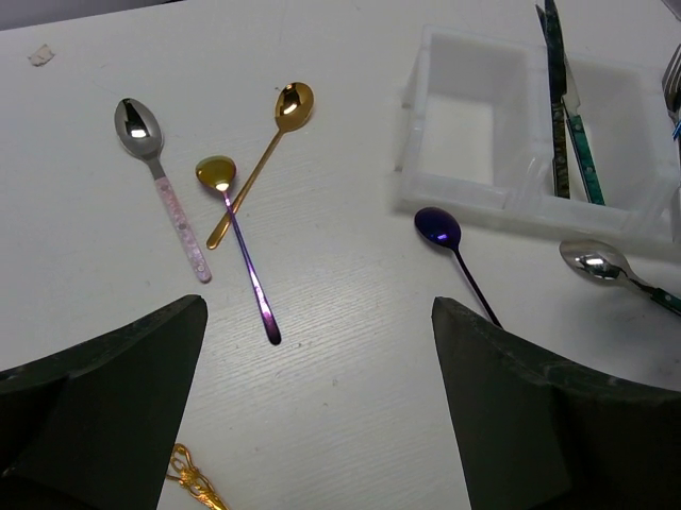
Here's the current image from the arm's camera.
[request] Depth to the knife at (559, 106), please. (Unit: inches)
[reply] 16.8
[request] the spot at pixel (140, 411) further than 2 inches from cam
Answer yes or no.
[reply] Yes.
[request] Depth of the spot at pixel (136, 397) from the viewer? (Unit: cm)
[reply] 10.0
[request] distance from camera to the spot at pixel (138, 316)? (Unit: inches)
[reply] 14.5
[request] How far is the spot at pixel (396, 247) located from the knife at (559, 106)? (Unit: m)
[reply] 0.225
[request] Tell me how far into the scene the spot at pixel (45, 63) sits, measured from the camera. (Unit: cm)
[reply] 46.1
